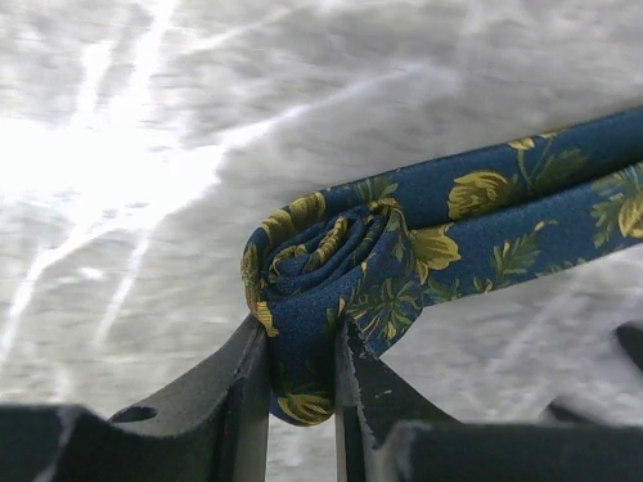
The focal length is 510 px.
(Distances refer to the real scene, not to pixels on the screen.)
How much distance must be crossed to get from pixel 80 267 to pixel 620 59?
0.20m

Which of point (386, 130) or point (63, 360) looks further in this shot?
point (63, 360)

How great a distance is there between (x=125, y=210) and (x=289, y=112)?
0.07m

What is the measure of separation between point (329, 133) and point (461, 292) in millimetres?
77

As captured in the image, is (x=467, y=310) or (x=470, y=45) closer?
(x=470, y=45)

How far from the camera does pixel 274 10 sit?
0.16 m

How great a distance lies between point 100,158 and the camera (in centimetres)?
16.6

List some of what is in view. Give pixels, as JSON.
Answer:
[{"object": "navy tie", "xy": [329, 253]}]

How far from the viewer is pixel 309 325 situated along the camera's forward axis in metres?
0.13

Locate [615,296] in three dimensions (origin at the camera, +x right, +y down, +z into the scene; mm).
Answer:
(126, 24, 212)

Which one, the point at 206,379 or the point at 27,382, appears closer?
the point at 206,379

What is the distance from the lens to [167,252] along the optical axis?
18.2 centimetres

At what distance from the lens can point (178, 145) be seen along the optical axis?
0.550 feet

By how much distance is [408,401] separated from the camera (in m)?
0.08

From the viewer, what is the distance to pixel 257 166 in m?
0.17

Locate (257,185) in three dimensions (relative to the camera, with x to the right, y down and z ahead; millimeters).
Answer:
(-22, -19, 176)

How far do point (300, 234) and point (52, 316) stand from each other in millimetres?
102

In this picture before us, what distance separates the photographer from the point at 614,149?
7.09 inches
